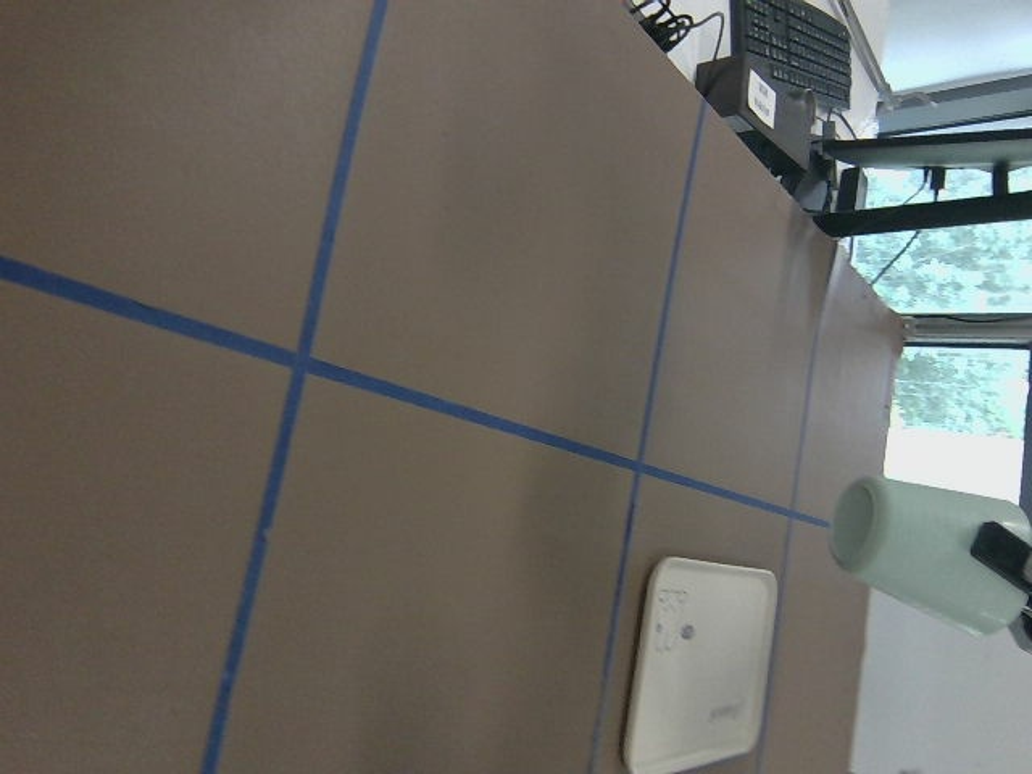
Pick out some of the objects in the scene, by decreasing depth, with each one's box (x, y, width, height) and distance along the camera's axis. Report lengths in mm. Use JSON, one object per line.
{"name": "black keyboard", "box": [732, 0, 119, 108], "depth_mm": 1169}
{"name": "white rectangular tray", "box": [624, 558, 153, 216], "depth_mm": 854}

